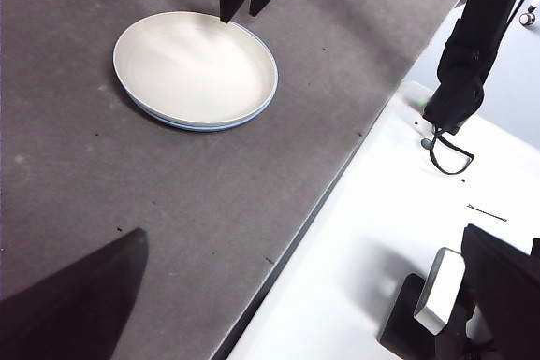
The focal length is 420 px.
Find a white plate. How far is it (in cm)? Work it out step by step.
Pixel: (198, 72)
Edges: (114, 60), (276, 83)
Apparent size = √((276 - 114)² + (83 - 60)²) = 164 px
Actual size ≈ 20.2 cm
Distance from the camera = focal length · actual size / apparent size = 420 · 20.2 / 164 = 51.7 cm
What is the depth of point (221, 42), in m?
0.609
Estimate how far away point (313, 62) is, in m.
0.648
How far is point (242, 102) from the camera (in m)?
0.562
